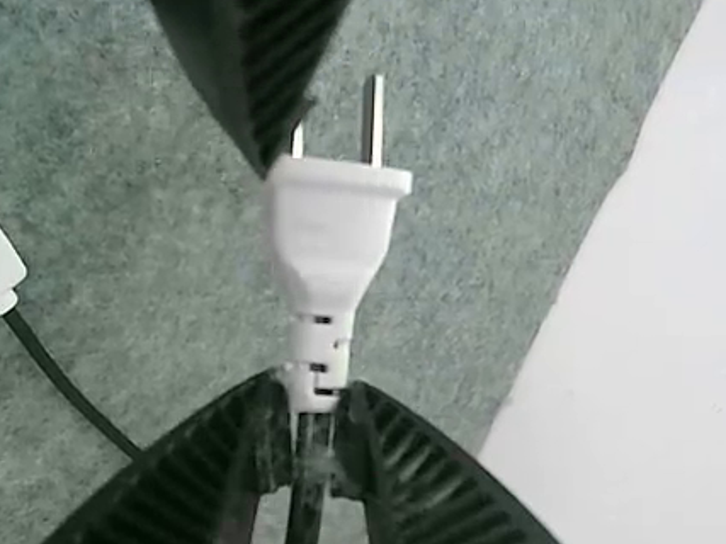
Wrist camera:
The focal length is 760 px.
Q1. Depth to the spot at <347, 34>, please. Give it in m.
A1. Approx. 0.356 m.

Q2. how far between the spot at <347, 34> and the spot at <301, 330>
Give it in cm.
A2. Approx. 26.5 cm.

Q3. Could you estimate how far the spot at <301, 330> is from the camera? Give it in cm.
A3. Approx. 11.9 cm.

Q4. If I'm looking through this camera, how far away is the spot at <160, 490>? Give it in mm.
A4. Approx. 99 mm.

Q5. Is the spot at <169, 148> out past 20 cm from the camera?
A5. Yes.

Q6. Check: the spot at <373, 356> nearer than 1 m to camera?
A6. Yes.

